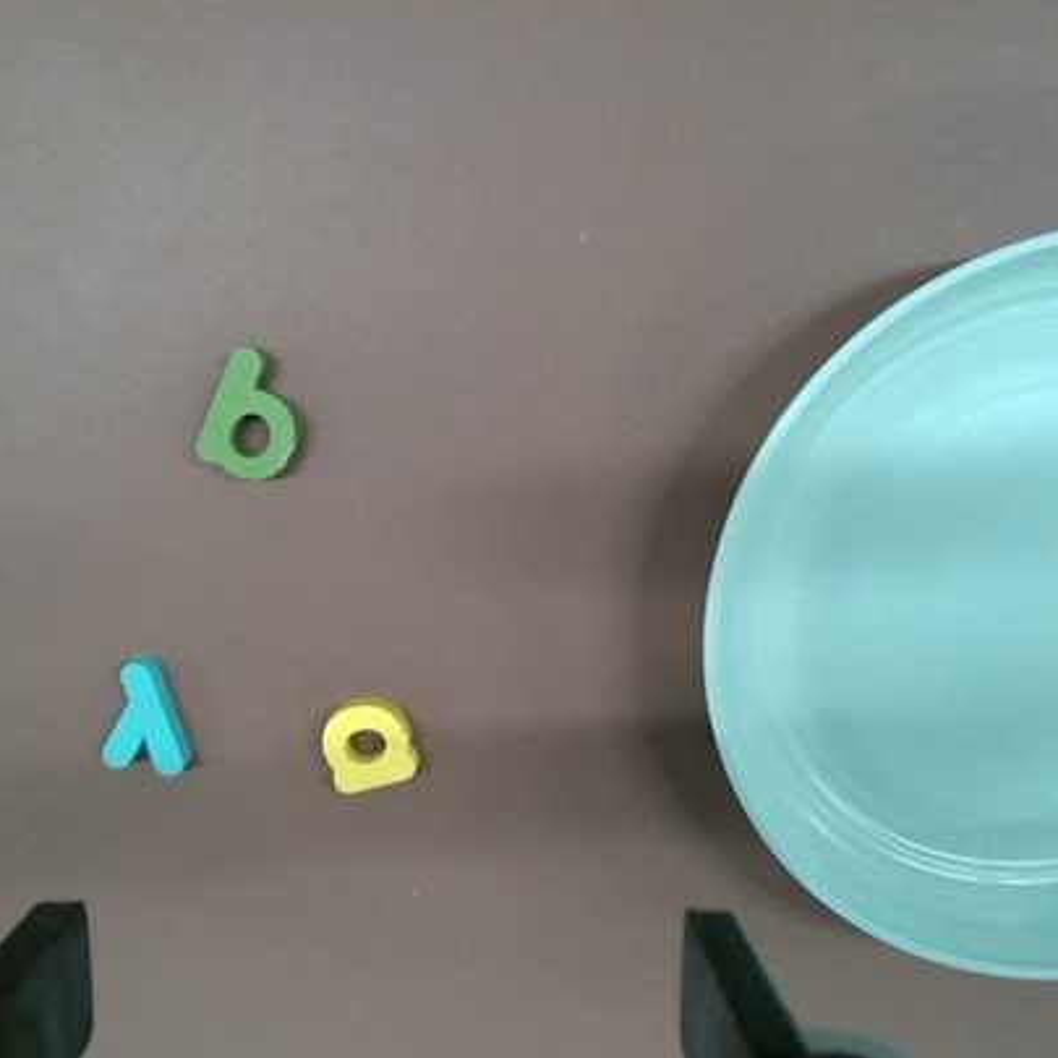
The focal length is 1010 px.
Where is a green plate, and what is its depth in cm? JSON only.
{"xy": [1033, 599], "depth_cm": 27.4}
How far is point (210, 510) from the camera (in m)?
0.280
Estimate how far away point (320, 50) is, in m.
0.255
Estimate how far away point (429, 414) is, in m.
0.273
